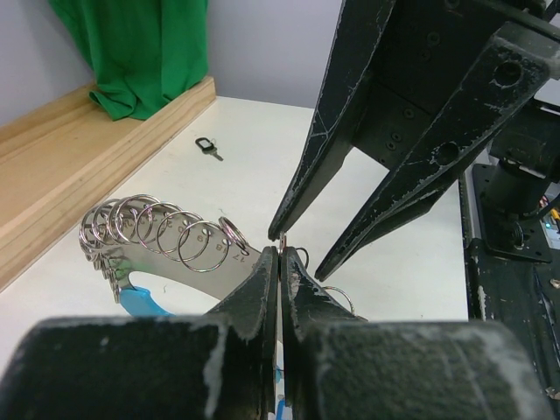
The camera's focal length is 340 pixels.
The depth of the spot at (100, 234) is 16 centimetres.
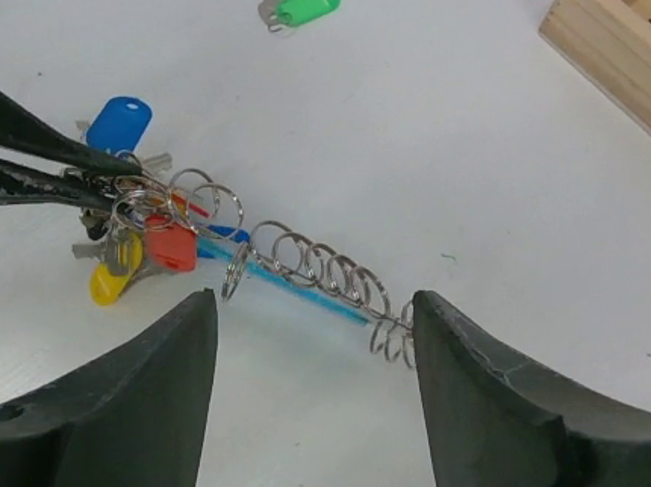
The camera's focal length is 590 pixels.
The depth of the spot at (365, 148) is 37 centimetres.
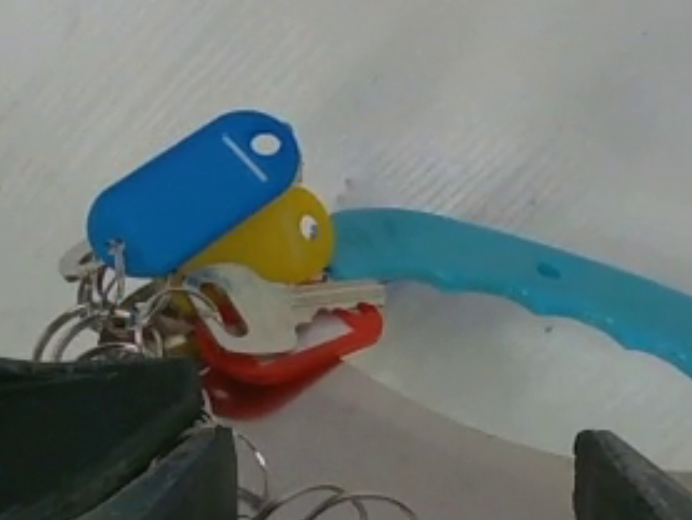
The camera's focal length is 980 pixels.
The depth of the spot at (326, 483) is 17 centimetres.
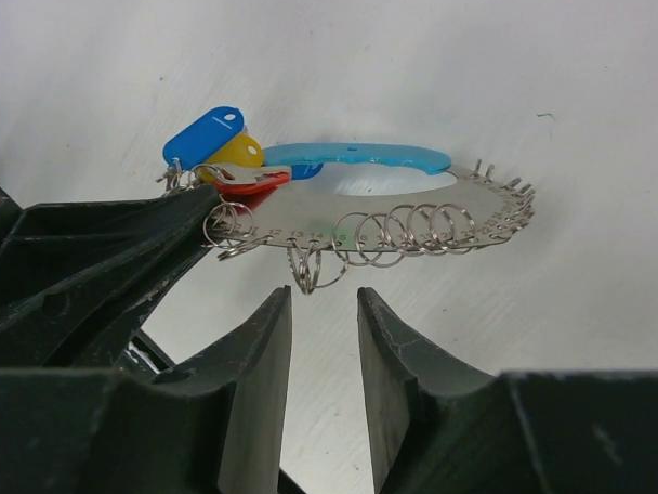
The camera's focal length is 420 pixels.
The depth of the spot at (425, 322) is 28 centimetres.
